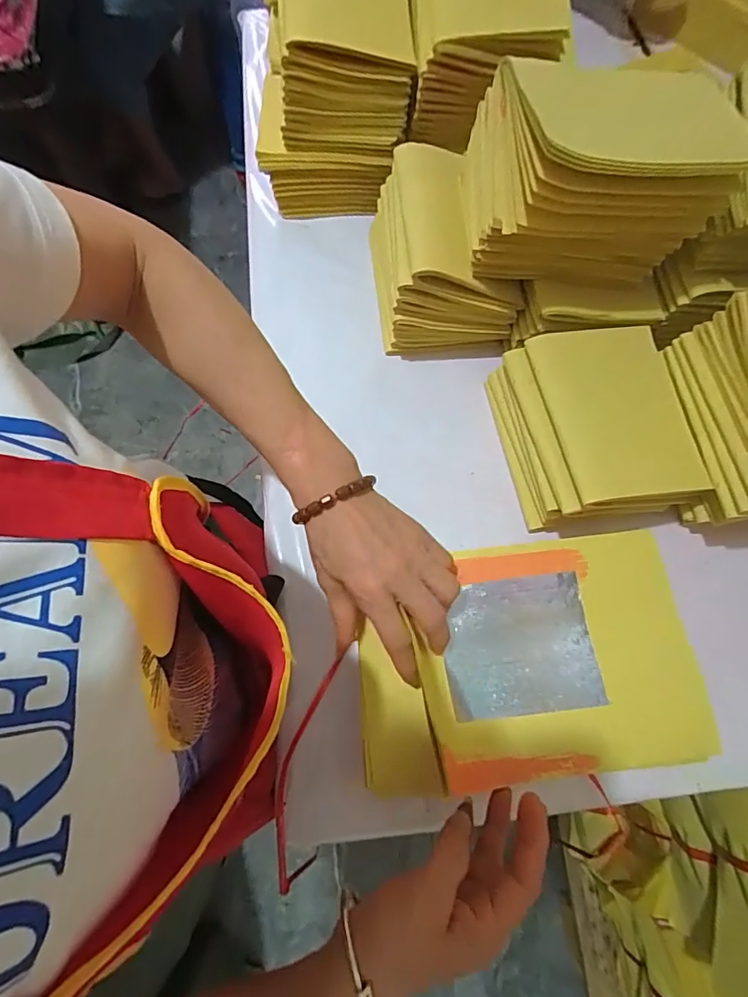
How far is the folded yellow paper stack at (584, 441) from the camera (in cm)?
41.6
